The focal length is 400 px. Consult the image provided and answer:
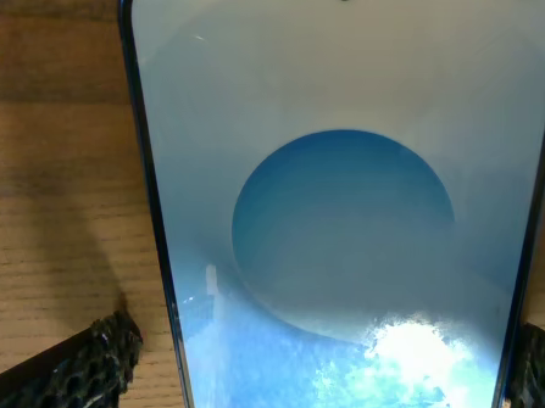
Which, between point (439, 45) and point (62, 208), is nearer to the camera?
point (439, 45)

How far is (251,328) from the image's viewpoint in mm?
87

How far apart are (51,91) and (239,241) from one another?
4.6 centimetres

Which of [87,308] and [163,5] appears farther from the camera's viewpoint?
[87,308]

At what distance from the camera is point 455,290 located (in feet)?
0.259

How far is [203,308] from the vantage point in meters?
0.087

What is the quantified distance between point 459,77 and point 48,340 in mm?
110

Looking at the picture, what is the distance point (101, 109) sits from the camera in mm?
82

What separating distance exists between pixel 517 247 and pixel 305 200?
4.4cm

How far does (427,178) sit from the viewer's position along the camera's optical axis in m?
0.072

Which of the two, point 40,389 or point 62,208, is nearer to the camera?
point 40,389

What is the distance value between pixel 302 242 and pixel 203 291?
24 millimetres

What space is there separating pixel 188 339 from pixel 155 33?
0.063 meters

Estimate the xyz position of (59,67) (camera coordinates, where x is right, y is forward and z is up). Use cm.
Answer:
(-4.0, 8.0, 2.6)

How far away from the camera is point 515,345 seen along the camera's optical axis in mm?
83

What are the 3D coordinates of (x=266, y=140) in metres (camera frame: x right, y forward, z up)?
(-0.001, 0.072, 0.011)

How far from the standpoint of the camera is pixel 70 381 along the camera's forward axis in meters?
0.077

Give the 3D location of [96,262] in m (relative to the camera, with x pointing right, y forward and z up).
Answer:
(-0.039, 0.094, -0.013)

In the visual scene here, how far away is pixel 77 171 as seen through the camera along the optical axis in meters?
0.087

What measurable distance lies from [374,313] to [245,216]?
3.4 cm

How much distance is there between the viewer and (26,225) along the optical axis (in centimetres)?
9.3
